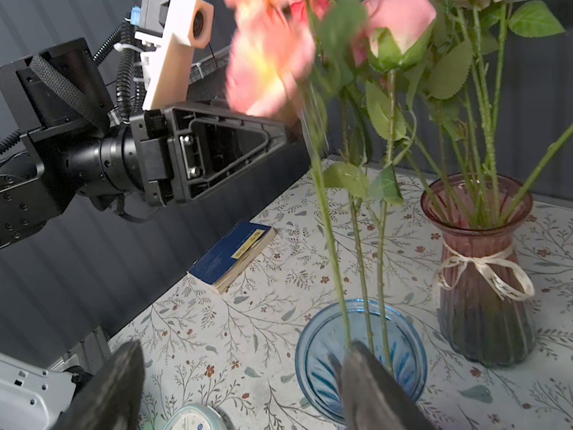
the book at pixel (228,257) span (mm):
182
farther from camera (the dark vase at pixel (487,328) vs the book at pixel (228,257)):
book
